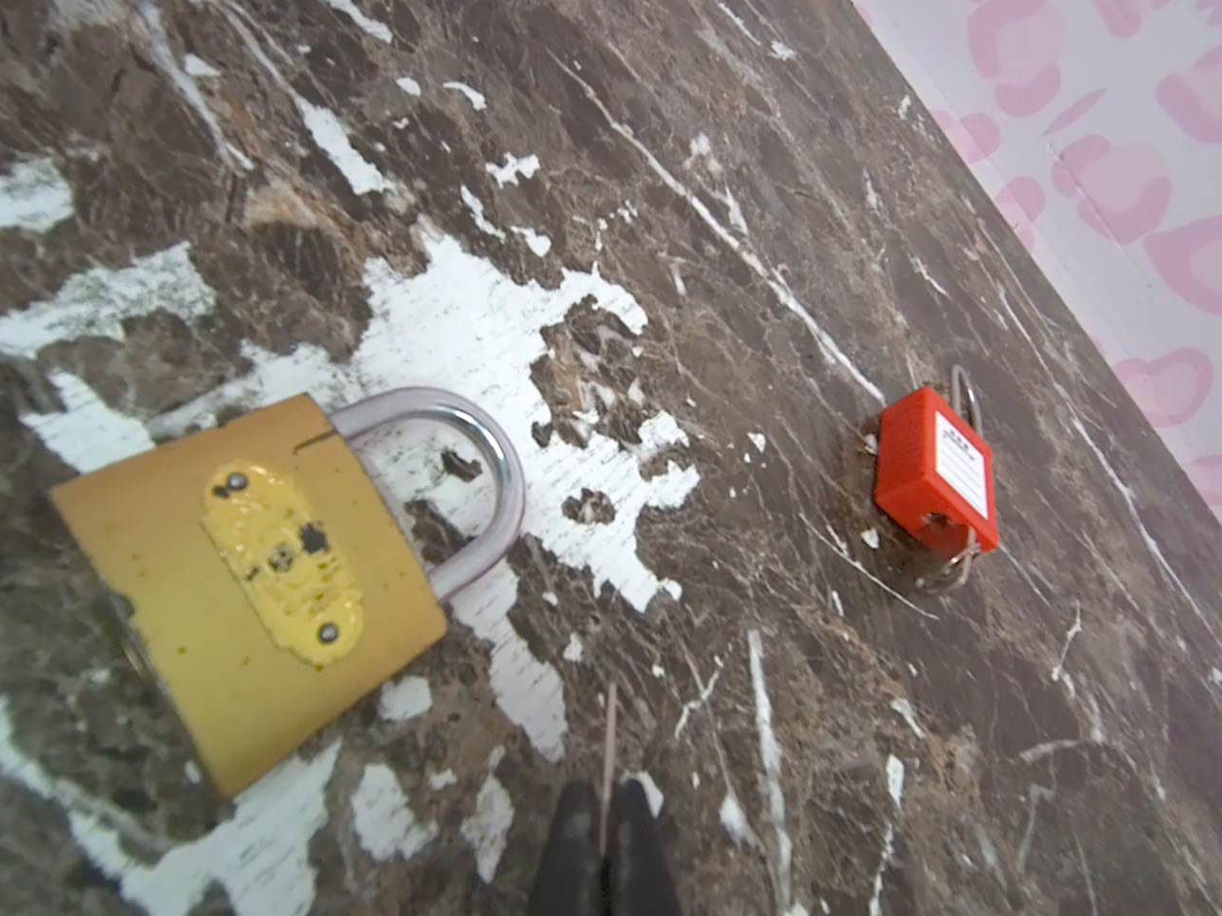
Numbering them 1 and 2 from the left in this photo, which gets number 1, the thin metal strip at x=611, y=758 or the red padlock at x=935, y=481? the thin metal strip
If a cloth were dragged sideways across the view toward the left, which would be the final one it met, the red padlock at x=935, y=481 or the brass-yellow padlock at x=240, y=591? the brass-yellow padlock
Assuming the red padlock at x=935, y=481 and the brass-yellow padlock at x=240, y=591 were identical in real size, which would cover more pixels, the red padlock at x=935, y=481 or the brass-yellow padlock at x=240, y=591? the brass-yellow padlock
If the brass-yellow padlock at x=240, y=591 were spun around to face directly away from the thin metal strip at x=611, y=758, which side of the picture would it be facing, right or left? left
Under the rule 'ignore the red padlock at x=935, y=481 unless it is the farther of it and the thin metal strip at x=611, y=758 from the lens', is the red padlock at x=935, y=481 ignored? no
